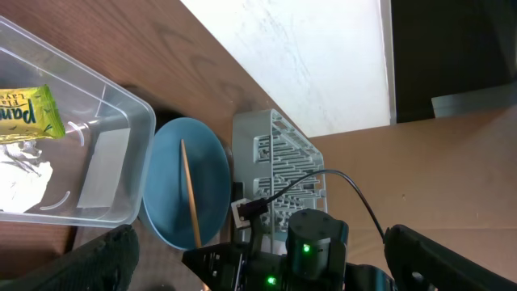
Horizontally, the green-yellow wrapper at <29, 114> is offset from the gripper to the left.
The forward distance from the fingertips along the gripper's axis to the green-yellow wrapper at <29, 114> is 14.6 cm.
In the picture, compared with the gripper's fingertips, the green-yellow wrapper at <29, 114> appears higher.
